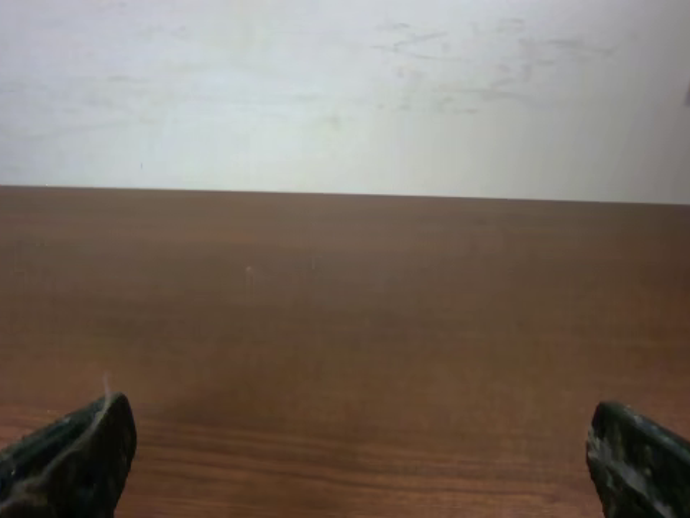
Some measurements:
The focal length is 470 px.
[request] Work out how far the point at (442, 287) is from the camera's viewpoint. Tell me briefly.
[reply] Somewhere near 0.439m.
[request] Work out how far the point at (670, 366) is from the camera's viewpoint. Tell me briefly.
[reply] Somewhere near 0.340m.
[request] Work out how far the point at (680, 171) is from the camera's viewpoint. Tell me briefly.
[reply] Somewhere near 0.565m.
